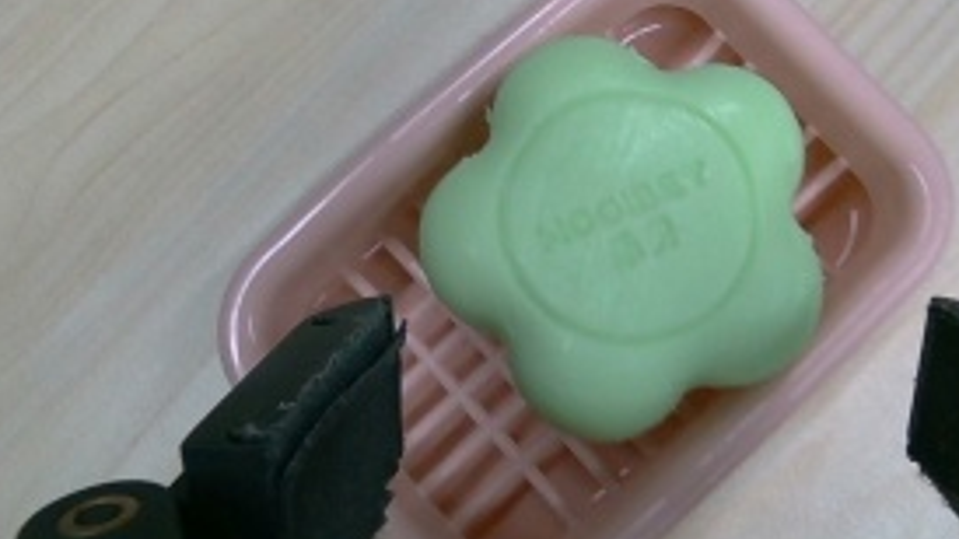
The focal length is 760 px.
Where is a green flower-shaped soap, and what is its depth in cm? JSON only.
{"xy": [631, 236], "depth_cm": 11.4}
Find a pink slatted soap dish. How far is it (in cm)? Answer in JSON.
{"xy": [323, 288], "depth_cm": 14.3}
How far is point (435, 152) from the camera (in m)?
0.140
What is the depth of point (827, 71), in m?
0.143
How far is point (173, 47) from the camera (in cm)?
16.9
